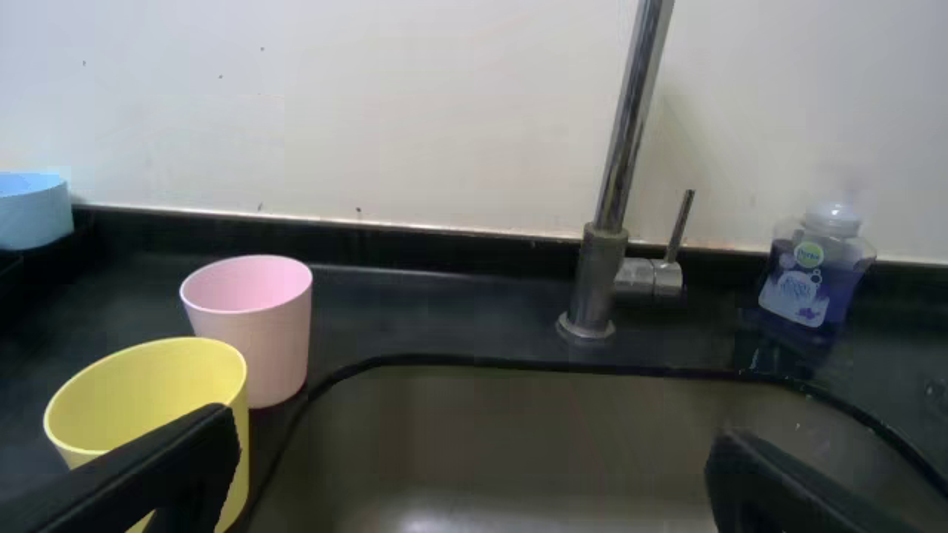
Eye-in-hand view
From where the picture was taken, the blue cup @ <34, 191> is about 40 cm away.
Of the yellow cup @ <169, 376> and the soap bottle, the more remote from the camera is the soap bottle.
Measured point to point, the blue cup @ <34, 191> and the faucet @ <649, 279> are 52 cm apart.
